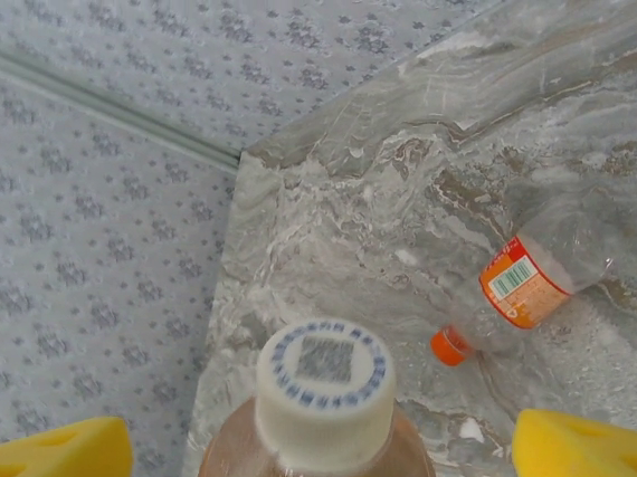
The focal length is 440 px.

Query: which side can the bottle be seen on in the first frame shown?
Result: right
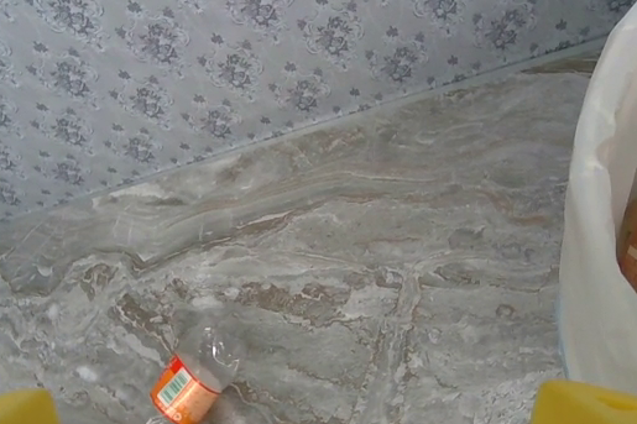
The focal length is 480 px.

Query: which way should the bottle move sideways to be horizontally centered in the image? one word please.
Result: right
